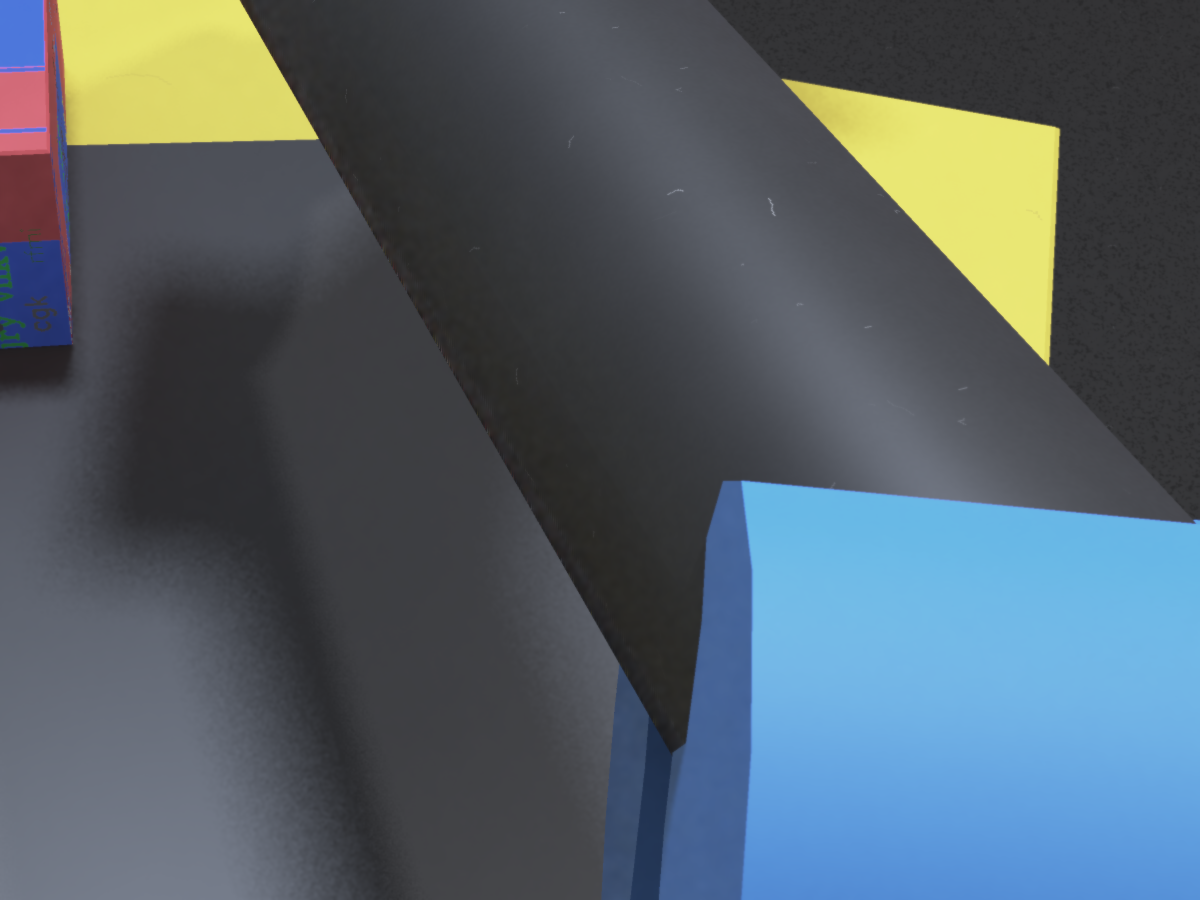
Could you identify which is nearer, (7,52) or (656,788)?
(656,788)

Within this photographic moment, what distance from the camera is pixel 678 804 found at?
0.267 metres

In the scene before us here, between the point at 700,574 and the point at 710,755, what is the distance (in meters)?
0.031

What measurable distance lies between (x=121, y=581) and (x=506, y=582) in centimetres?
10.2

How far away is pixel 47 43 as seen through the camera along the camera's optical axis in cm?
63.4

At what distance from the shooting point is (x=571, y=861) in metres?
0.572

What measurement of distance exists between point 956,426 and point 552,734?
350mm

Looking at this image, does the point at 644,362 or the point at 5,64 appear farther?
the point at 5,64

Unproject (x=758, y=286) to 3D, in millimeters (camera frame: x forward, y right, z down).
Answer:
(281, 19, -20)

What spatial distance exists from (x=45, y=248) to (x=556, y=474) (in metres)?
0.371

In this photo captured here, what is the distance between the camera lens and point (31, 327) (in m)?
0.656

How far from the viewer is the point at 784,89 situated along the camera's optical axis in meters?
0.332

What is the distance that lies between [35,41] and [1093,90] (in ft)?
5.412

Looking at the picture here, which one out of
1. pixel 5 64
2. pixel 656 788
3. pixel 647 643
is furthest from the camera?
pixel 5 64

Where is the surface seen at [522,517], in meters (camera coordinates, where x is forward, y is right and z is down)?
(0.640, -0.021, 0.019)

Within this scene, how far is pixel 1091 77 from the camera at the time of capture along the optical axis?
2162 mm

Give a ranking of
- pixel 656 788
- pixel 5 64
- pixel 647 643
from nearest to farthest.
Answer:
1. pixel 647 643
2. pixel 656 788
3. pixel 5 64

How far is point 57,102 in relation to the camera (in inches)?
26.41

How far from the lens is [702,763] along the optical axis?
0.243 m

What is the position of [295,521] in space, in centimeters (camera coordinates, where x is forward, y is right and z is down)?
(63.2, -8.3, 1.9)

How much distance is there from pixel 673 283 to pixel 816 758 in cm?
9.9

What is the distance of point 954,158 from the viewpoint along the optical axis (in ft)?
2.467

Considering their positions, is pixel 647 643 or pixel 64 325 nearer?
pixel 647 643
